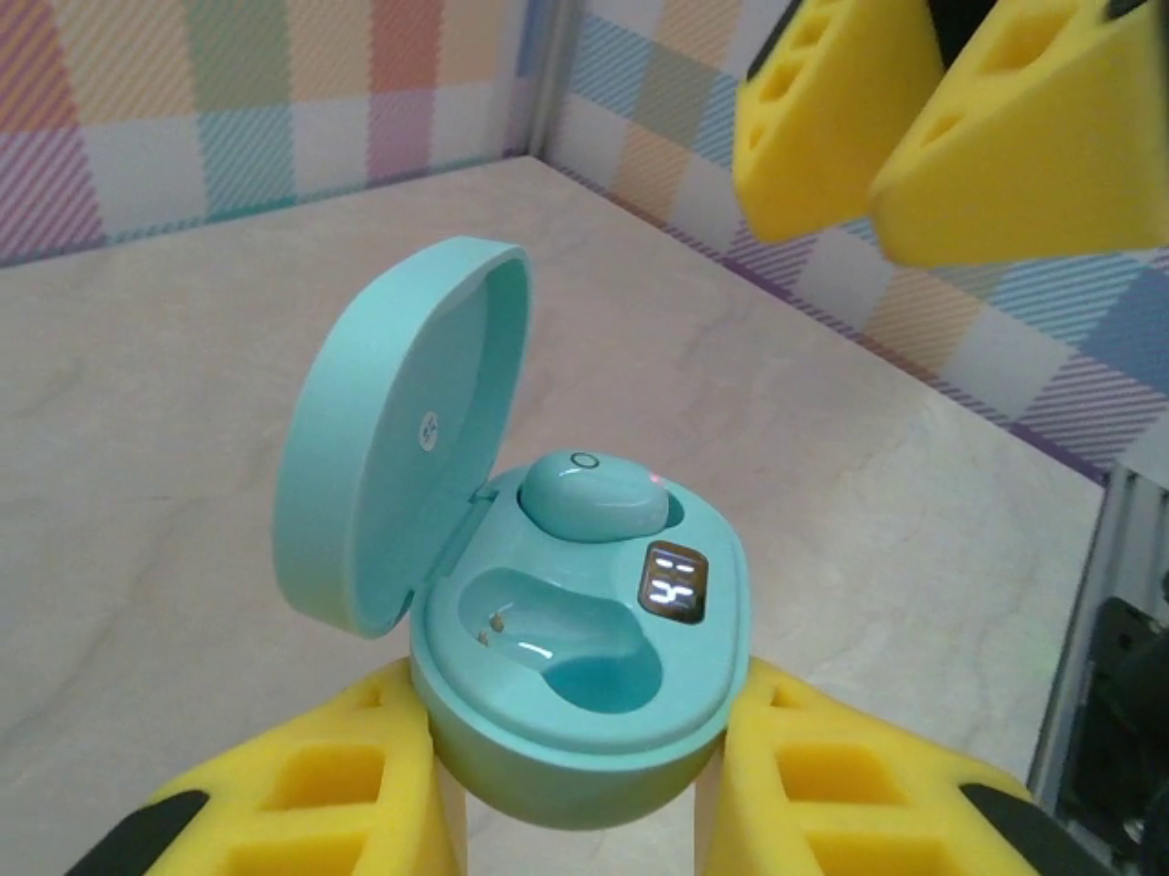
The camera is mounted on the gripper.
Q1. Using a camera-centered coordinate system with x right, y forward, z up, where is the blue earbud, in cm?
A1. (0.1, 9.7, -0.8)

Q2. With the camera at the origin and axes x right, y forward, z up, what are the coordinates of the lid in cm?
A2. (-1.7, 9.2, 0.7)

Q3. Taking the camera as the origin, where is the small display? Express it as x, y, z in cm along x right, y forward, z up.
A3. (1.3, 9.3, -1.7)

